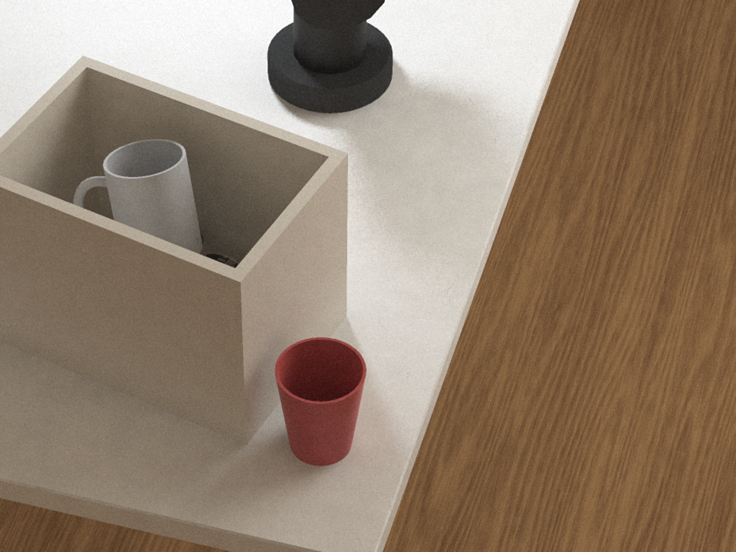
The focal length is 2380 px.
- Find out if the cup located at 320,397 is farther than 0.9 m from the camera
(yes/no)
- Yes
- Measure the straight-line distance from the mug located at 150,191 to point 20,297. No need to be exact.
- Estimated: 0.2 m.
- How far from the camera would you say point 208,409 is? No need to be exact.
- 2.3 m or so.
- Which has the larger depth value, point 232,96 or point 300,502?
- Point 232,96 is farther.
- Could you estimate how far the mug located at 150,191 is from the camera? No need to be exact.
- It's 2.2 m away.
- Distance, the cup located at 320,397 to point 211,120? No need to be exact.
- About 0.3 m, straight-line.
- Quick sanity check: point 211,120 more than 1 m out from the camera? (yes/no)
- Yes
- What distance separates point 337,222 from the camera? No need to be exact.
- The depth is 2.3 m.
